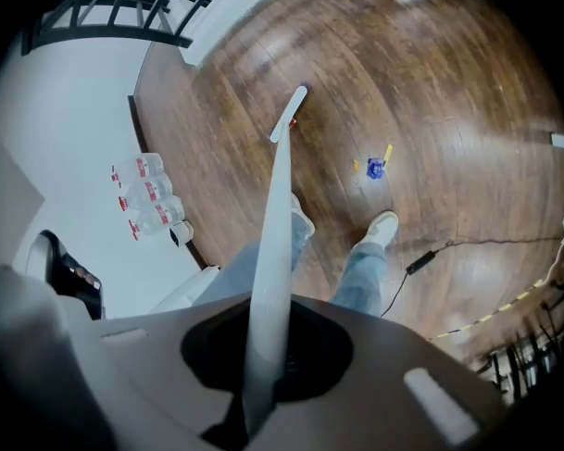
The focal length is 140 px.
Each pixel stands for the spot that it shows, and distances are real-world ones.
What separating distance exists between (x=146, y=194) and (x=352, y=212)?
1.613 metres

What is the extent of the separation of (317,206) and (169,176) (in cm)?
140.6

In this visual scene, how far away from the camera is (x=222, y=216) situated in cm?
95.4

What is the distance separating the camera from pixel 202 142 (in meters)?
0.731

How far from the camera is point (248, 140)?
0.605 m

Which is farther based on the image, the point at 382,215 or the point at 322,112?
the point at 382,215

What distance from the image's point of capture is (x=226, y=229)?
1.004 meters

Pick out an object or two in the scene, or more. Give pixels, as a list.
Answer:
- white broom handle [275, 238]

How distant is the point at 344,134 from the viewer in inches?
17.13

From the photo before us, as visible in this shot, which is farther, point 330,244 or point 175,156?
point 175,156

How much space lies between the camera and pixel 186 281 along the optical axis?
4.237 ft

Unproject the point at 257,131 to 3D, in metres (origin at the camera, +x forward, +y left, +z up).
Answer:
(0.566, 0.107, 0.433)

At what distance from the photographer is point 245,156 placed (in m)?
0.653

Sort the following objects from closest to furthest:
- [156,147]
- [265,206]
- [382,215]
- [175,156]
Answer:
[382,215], [265,206], [175,156], [156,147]

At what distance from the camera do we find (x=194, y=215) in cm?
115.2

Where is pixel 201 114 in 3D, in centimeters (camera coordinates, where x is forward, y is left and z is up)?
(63.7, 48.6, 68.4)

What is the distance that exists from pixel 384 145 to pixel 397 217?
0.907ft

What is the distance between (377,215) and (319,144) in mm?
364
